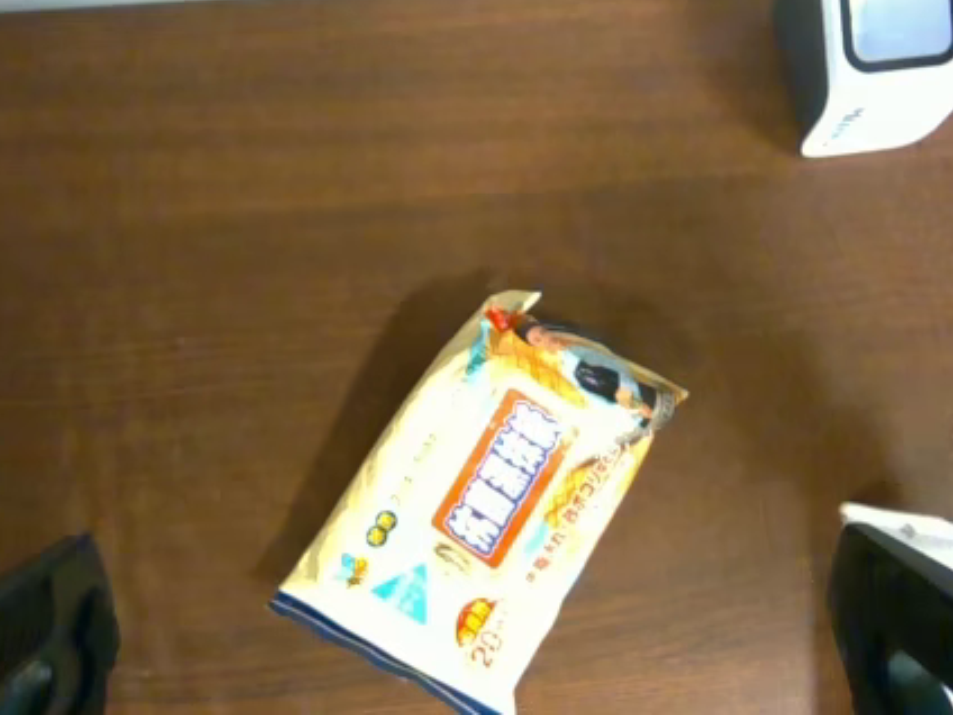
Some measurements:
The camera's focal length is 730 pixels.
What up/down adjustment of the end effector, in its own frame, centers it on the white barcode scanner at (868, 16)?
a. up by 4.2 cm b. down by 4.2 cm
a.
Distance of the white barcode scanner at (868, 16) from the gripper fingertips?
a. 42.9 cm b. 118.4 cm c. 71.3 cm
a.
